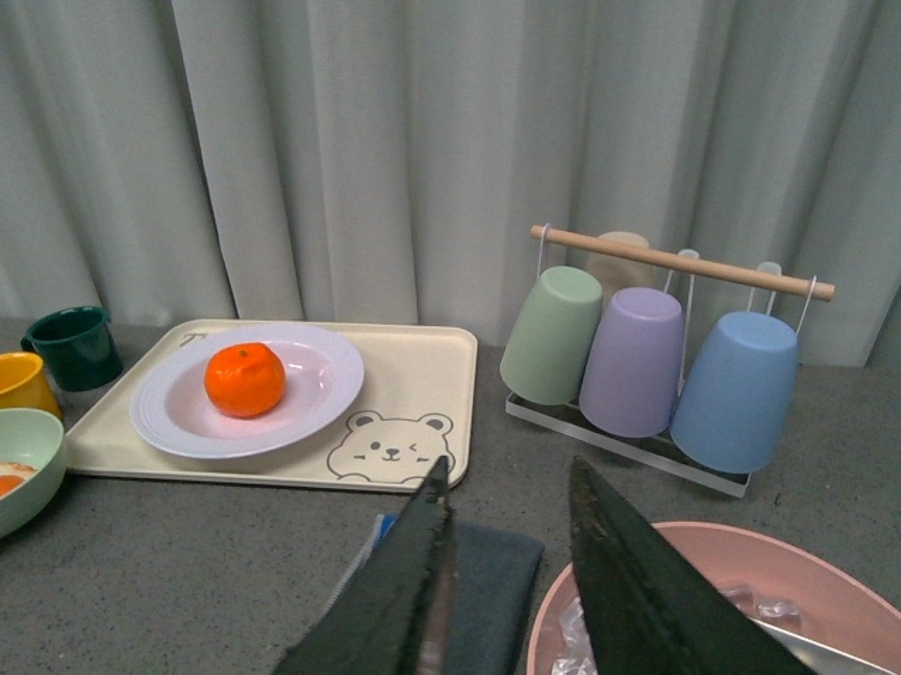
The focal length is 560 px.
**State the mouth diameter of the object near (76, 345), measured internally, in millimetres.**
65

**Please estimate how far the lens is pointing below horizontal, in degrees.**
30

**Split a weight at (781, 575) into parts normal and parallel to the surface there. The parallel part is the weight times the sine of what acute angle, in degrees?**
79

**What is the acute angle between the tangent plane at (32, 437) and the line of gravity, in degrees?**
23

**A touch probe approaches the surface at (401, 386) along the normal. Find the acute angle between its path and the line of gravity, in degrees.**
0

